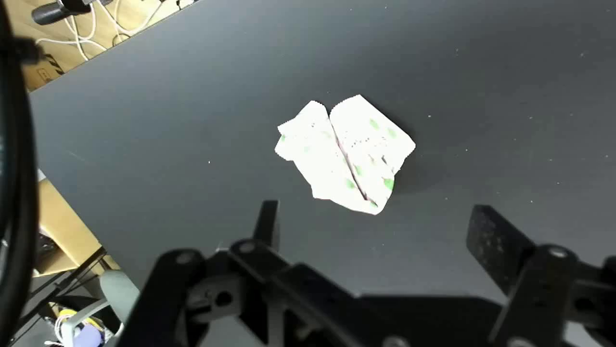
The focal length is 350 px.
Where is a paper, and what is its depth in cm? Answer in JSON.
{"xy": [347, 148], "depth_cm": 42.1}
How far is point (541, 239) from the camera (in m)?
0.450
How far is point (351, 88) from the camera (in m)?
0.414
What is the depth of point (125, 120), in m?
0.537
